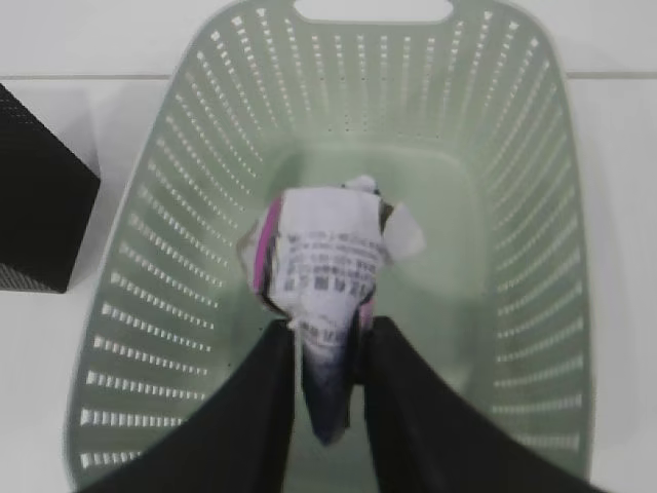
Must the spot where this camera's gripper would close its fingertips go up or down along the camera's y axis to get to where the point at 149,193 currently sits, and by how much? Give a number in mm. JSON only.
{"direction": "up", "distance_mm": 39}

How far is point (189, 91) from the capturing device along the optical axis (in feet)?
0.706

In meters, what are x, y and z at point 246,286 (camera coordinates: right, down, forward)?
(-0.042, 0.030, 0.254)

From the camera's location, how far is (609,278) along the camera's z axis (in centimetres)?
23.9

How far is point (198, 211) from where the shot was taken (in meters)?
0.231

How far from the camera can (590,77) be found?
0.288 m

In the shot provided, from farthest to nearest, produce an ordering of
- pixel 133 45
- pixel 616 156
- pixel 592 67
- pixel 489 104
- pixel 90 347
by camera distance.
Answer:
pixel 133 45, pixel 592 67, pixel 616 156, pixel 489 104, pixel 90 347

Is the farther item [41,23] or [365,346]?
[41,23]

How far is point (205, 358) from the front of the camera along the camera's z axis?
23.1 centimetres

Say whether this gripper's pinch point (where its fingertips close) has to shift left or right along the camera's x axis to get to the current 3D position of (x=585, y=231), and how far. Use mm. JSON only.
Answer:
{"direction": "right", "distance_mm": 79}

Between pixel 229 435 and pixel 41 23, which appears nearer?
pixel 229 435

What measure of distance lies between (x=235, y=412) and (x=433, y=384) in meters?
0.034

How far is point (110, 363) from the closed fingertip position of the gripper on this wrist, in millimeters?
89

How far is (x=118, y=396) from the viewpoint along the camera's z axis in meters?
0.170

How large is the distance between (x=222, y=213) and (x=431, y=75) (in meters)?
0.122

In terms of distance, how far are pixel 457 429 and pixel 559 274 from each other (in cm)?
11.1

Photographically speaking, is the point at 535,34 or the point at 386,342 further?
the point at 535,34

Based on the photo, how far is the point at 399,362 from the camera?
95mm

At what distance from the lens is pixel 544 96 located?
0.198 metres

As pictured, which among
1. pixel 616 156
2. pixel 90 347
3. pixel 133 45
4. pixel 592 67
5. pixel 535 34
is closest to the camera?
pixel 90 347

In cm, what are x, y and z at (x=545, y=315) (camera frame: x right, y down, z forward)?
(7.4, 3.0, 17.4)

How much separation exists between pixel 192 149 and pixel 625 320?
20.9 centimetres

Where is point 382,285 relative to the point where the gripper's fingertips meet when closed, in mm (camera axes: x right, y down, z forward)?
(27, 3, 127)

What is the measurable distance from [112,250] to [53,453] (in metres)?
0.127

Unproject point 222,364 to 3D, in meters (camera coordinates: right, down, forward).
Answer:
(-0.051, 0.064, 0.238)

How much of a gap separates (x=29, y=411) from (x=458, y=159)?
0.249m

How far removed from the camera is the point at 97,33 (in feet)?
1.162
